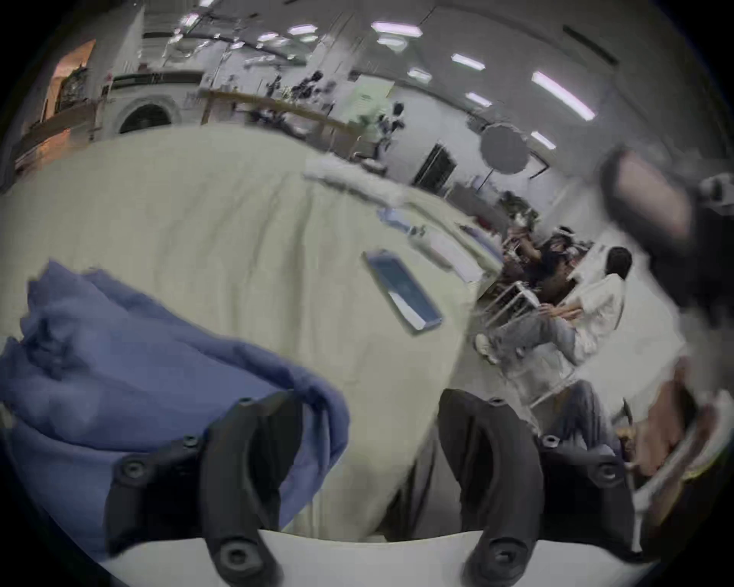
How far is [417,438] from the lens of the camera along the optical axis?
0.606 feet

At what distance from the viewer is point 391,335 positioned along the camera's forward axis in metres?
0.262

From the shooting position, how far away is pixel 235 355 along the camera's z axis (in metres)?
0.154

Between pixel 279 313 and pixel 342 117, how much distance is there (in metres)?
5.838

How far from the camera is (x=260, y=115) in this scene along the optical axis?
422.5 centimetres

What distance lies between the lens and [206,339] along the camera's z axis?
0.149 metres

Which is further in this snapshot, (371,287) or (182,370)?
(371,287)

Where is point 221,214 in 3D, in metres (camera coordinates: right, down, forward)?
(-0.211, -0.114, 0.255)

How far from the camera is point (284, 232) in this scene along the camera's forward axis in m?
0.294

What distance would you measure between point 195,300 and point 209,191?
23.2 cm

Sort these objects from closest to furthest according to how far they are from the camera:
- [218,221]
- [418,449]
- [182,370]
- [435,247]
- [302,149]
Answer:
[182,370]
[418,449]
[218,221]
[435,247]
[302,149]

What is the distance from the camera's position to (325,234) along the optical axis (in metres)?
0.341

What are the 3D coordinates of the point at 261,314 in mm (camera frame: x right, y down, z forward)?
(-104, 20, 197)

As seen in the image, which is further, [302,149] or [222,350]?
[302,149]

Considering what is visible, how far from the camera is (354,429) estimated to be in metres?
0.168

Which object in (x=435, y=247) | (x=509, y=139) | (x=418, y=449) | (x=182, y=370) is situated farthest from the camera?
(x=509, y=139)

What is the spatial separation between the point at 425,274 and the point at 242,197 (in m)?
0.361

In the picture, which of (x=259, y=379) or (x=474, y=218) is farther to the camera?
(x=474, y=218)

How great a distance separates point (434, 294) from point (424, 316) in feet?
0.241

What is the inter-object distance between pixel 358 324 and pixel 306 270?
93 mm

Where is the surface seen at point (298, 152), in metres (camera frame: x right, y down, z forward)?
(-0.257, -0.528, 0.674)

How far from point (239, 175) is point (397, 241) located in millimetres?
366

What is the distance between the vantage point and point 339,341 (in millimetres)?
223
